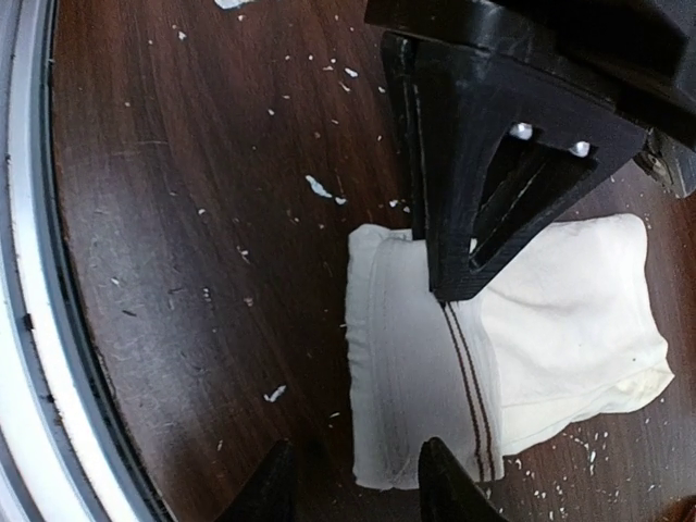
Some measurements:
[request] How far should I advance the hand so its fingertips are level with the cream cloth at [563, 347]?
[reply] 47 millimetres.
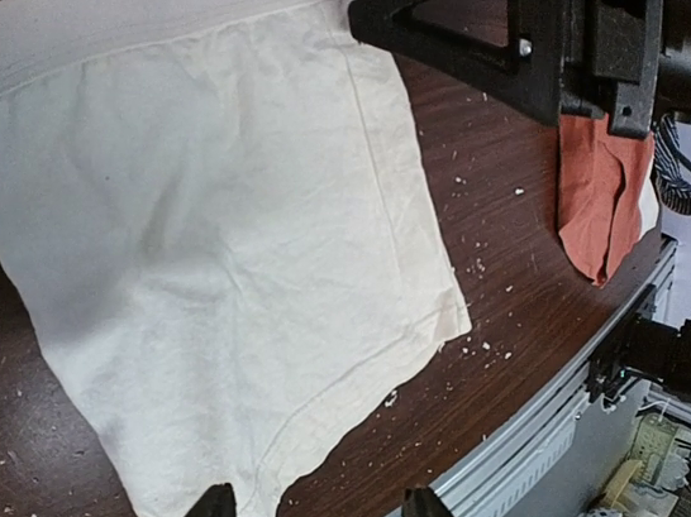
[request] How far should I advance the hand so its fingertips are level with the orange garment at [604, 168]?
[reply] 260 millimetres.
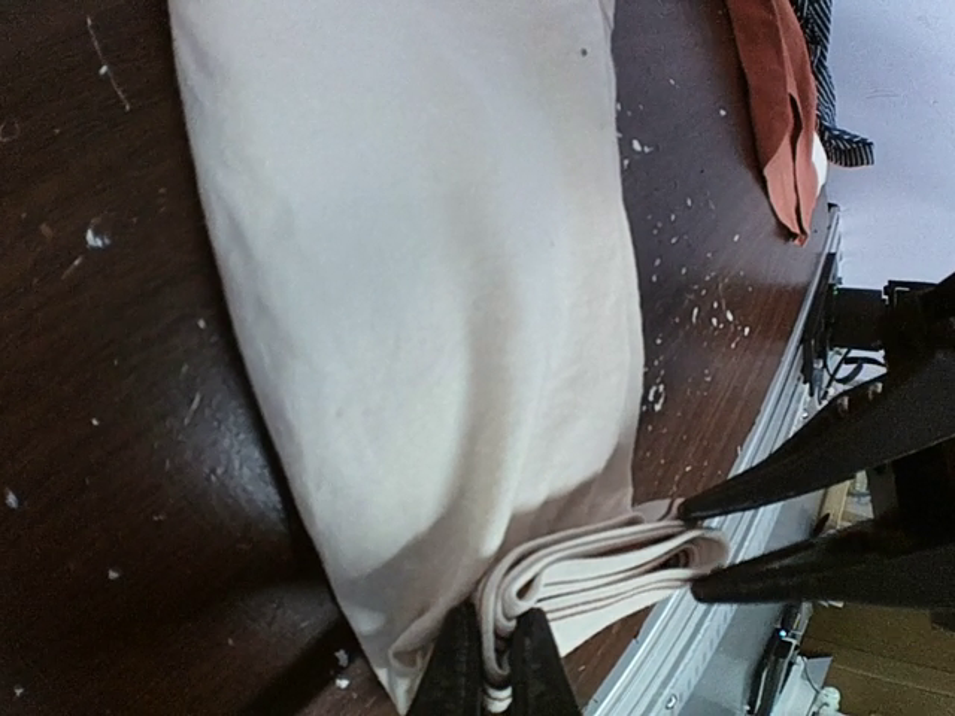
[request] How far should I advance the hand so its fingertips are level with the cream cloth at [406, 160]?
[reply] 33 millimetres.
